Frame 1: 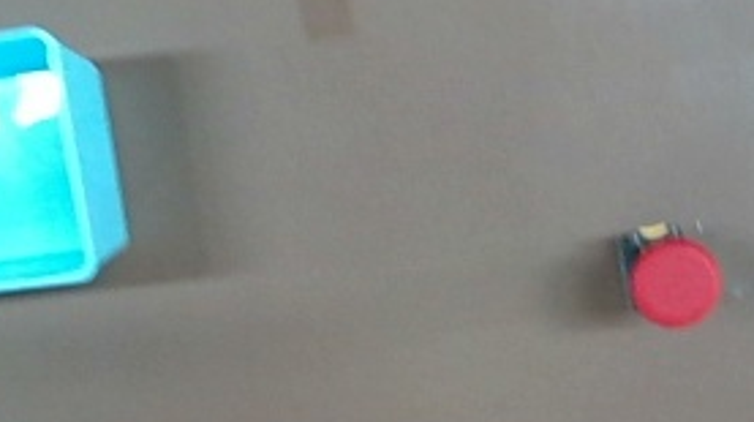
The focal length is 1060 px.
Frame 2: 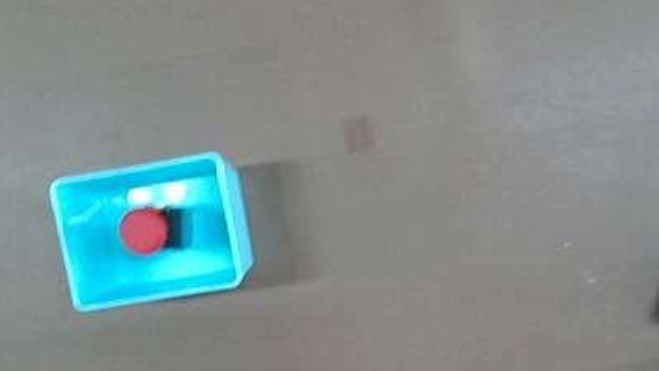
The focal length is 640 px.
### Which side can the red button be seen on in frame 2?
left

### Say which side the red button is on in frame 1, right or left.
right

